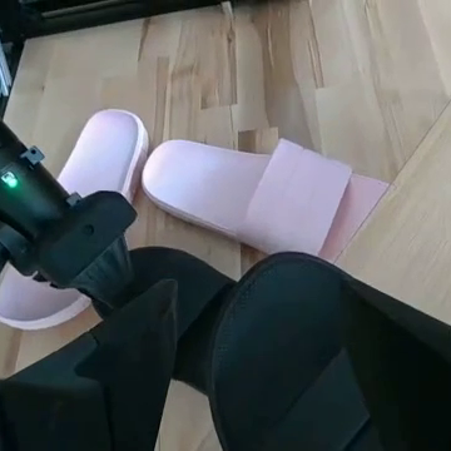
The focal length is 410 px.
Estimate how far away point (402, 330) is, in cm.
7.4
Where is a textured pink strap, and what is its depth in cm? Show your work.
Pixel: (297, 198)
Edges: (257, 188), (333, 219)
Apparent size = sqrt((333 - 257)**2 + (219 - 188)**2) = 82 px
Real size ~ 6.9 cm
Distance from the camera = focal length * real size / apparent size = 410 * 6.9 / 82 = 34.5 cm
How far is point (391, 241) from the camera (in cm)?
22.1
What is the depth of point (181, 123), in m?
0.475
